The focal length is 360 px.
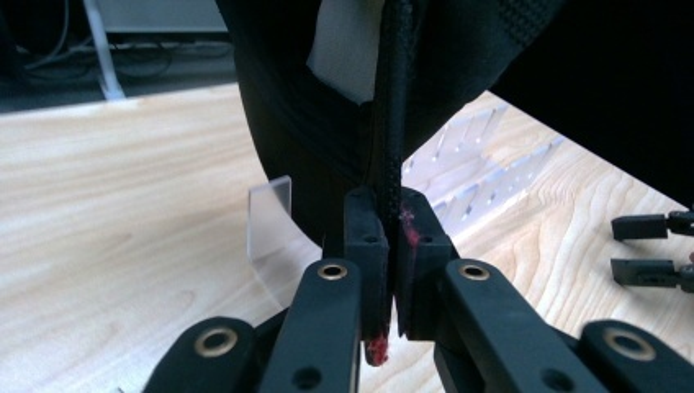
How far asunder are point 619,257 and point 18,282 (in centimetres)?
46.1

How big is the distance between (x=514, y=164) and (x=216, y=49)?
2013 millimetres

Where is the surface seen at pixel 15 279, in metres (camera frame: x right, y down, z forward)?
(-0.193, 0.048, 0.205)

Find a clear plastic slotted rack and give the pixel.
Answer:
(482,154)

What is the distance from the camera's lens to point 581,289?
0.289 meters

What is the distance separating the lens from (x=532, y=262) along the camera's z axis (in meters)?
0.299

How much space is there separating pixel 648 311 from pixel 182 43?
2136 millimetres

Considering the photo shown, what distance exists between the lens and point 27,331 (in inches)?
7.37

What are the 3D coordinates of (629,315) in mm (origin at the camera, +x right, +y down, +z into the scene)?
(224, 94, 280)

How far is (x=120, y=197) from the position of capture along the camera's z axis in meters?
0.263

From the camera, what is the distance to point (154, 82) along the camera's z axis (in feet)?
5.164

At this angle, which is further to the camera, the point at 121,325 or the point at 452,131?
the point at 452,131

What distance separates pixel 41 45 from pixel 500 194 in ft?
6.142

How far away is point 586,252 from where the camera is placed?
0.323m

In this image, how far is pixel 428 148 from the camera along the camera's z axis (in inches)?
12.24

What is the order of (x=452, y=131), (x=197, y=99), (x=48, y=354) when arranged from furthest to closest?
(x=197, y=99), (x=452, y=131), (x=48, y=354)

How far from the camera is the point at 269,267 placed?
0.244m

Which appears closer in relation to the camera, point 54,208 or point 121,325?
point 121,325
